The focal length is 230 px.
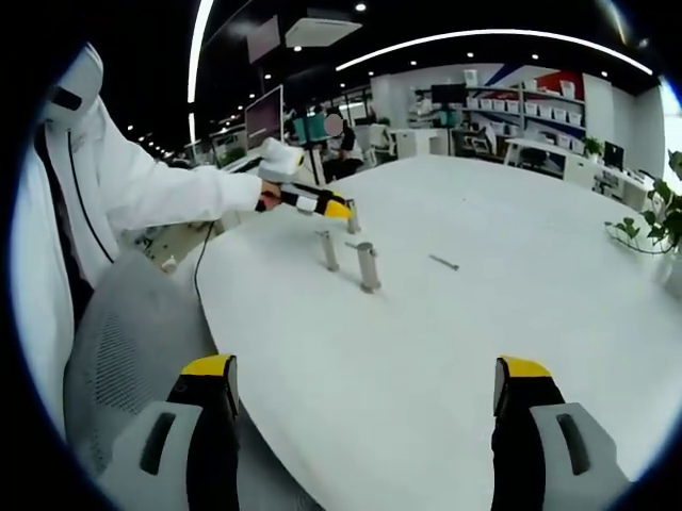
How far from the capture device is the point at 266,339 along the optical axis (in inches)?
9.83

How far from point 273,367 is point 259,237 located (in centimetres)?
36.2

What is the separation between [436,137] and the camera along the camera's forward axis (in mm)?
3189

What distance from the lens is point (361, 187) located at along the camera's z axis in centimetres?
69.0

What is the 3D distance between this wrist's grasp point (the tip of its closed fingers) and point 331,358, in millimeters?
103

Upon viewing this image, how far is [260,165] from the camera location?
0.337 m

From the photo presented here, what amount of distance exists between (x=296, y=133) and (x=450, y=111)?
2790mm

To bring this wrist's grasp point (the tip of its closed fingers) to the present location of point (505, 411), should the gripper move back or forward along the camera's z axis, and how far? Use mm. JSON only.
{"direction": "back", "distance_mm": 66}

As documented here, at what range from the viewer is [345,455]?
13.2 centimetres

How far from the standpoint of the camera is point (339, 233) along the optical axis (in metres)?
0.446

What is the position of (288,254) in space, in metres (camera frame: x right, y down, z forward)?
(-0.122, -0.011, 0.411)

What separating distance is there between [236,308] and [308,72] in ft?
7.073

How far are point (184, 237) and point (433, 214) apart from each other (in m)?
3.585

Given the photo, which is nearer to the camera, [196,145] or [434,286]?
[434,286]

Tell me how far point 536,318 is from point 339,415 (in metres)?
0.239

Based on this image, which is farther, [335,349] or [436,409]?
[335,349]

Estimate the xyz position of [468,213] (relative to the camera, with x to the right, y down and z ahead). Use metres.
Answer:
(0.247, -0.102, 0.438)

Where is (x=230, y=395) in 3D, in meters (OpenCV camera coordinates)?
(-0.053, 0.058, 0.075)

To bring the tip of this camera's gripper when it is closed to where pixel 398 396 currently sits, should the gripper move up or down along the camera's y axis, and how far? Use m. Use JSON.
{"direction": "down", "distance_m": 0.058}

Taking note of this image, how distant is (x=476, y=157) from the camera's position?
3.575 metres

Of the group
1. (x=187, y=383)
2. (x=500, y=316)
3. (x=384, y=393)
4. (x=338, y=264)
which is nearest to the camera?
(x=187, y=383)

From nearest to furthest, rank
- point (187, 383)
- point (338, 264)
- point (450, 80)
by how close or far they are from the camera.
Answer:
point (187, 383), point (338, 264), point (450, 80)

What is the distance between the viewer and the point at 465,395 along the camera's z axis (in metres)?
0.156

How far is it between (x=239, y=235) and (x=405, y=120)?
5404 mm

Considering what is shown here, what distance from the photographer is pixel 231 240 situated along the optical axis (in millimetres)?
526

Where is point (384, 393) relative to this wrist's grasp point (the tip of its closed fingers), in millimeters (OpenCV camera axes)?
(23, 57, 51)

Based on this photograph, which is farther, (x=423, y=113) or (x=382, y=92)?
(x=382, y=92)
